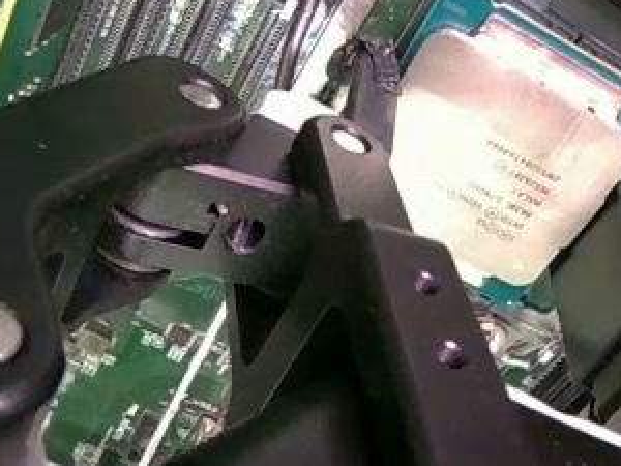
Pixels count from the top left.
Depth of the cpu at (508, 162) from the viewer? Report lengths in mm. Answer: 146 mm
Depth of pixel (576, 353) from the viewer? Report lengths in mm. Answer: 138 mm
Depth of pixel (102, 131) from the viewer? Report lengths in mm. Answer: 96 mm
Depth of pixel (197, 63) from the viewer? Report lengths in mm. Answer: 155 mm
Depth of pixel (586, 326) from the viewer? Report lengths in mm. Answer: 138 mm
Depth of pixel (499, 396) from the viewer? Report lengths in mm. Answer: 77 mm
